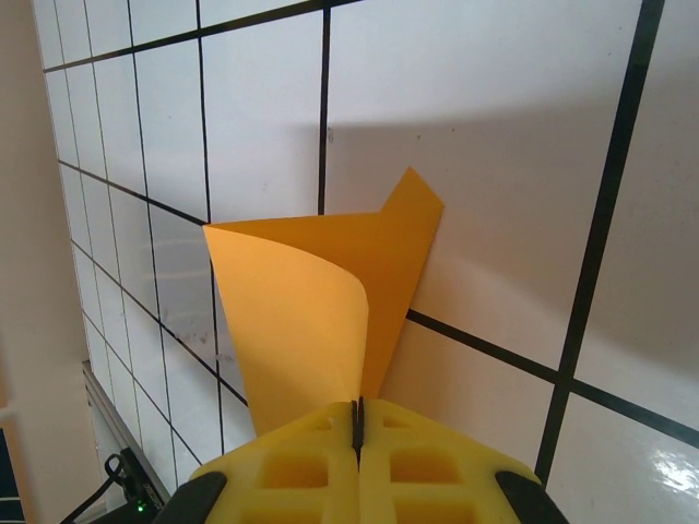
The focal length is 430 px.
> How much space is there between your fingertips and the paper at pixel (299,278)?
5.1 centimeters away.
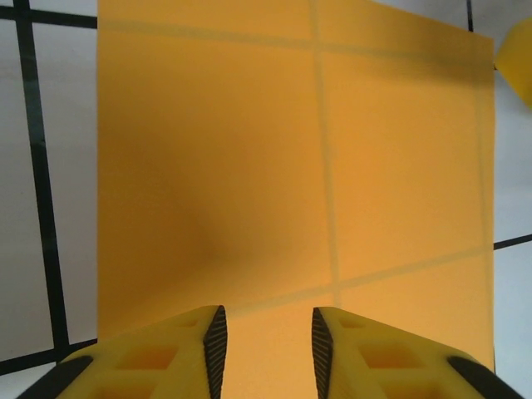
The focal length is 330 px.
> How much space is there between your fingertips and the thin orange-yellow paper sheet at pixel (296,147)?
6.8 centimeters away.
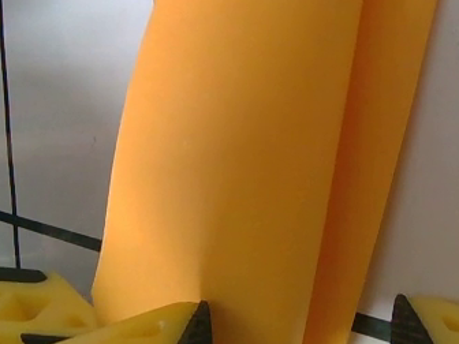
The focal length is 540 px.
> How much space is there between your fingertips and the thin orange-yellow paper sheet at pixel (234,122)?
3.8 centimeters away.
